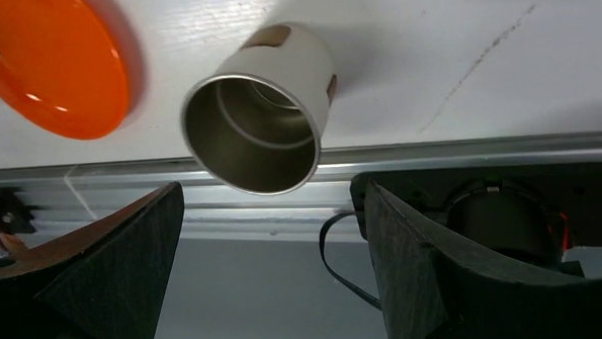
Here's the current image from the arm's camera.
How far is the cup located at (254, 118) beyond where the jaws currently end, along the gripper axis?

10.4cm

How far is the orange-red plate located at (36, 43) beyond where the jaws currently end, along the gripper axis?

17.6cm

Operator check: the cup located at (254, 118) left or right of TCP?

Left

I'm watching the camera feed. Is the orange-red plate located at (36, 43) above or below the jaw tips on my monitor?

Above

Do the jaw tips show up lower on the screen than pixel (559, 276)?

No

